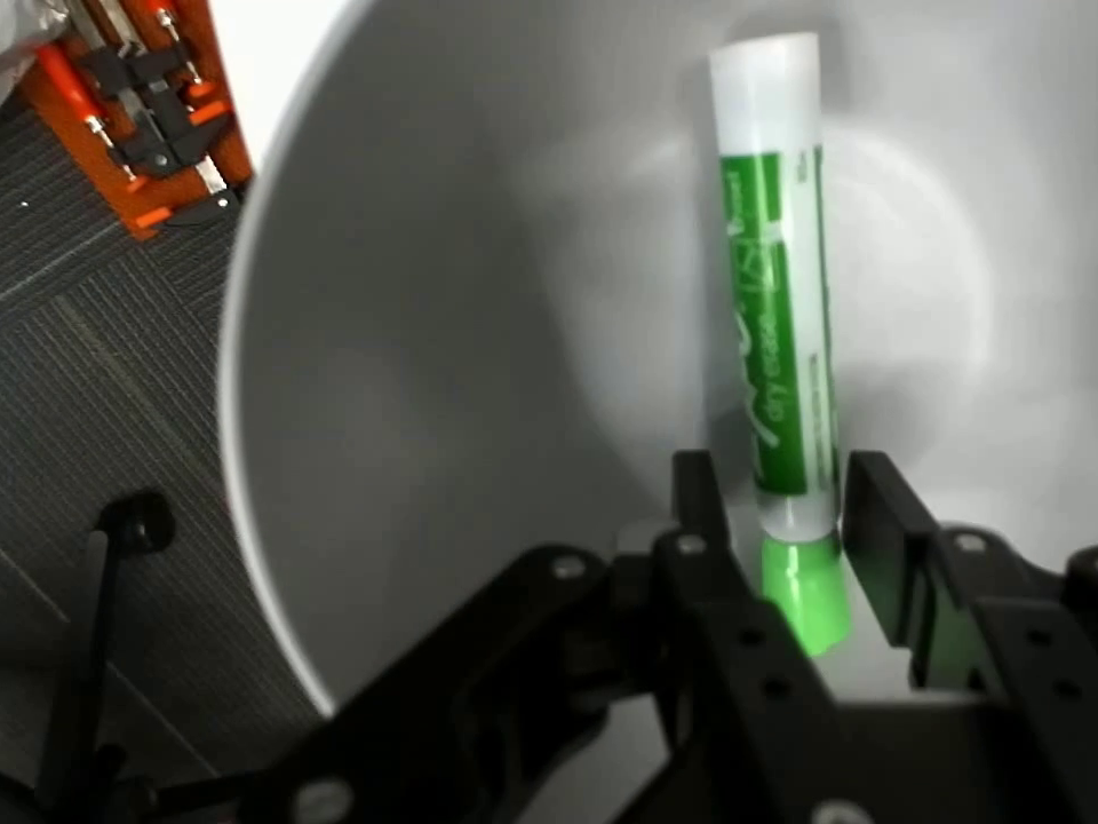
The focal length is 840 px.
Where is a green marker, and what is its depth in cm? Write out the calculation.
Location: (782, 343)
Endpoints: (739, 347), (832, 342)
Apparent span = √((832 − 739)² + (347 − 342)²) = 93 px
Actual span ≈ 1.7 cm
Depth = focal length × actual span ÷ apparent span = 840 × 1.7 ÷ 93 = 15.4 cm
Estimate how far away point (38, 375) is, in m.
0.899
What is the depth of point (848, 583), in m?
0.182
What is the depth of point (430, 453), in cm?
14.2
